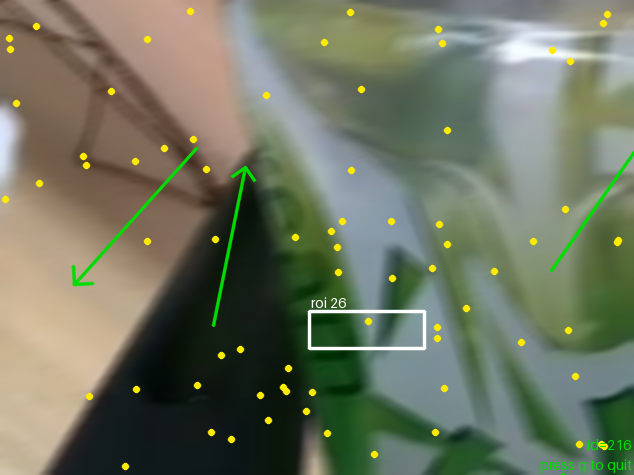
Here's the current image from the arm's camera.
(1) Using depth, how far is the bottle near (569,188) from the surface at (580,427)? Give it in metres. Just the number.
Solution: 0.023
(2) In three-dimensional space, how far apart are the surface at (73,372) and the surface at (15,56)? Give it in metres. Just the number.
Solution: 0.282
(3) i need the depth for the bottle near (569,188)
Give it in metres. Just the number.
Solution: 0.075
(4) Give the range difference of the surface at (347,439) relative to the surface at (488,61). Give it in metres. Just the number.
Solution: 0.024
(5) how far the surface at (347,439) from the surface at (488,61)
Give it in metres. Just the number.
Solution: 0.043
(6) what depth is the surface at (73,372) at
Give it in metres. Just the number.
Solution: 0.389
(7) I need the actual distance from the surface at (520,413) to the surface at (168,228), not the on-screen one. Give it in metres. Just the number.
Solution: 0.437
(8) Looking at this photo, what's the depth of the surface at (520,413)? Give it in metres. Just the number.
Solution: 0.085
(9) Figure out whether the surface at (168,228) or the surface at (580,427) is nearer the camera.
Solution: surface at (580,427)
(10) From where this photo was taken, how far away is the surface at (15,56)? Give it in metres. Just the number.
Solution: 0.603
